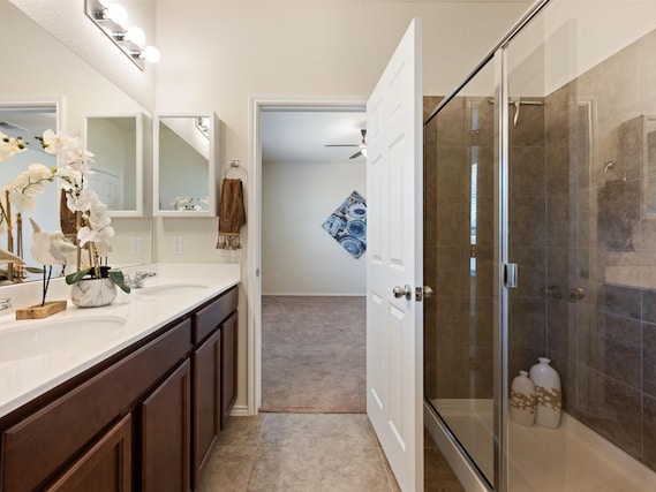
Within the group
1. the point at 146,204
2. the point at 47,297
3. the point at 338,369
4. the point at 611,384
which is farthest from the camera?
the point at 338,369

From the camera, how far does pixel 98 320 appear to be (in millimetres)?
1024

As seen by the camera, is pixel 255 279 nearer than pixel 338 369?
Yes

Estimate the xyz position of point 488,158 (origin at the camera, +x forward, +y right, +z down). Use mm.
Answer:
(1754, 876, -482)

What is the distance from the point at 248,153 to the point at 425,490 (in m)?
2.11

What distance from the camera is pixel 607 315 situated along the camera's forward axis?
5.39 feet

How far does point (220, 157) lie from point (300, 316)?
9.96 ft

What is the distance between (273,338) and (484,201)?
269 cm

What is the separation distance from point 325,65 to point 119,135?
1.35m

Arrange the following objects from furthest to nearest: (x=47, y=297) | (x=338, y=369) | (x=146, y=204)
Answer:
(x=338, y=369), (x=146, y=204), (x=47, y=297)

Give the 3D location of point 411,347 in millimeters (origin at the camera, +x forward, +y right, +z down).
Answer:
(1291, 337, 416)

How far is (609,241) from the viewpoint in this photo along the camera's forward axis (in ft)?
5.32

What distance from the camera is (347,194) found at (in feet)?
20.1

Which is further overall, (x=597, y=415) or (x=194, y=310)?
(x=597, y=415)

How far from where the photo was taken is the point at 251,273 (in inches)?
80.8

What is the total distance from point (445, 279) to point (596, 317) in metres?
0.74

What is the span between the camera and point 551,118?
1798mm

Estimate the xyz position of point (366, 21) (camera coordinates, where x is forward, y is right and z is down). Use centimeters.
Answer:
(206, 25, -148)

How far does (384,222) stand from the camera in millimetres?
1670

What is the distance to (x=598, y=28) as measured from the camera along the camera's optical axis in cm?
162

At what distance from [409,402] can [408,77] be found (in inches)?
52.8

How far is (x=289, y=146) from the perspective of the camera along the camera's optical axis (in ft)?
16.6

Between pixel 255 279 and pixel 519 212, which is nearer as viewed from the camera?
pixel 519 212
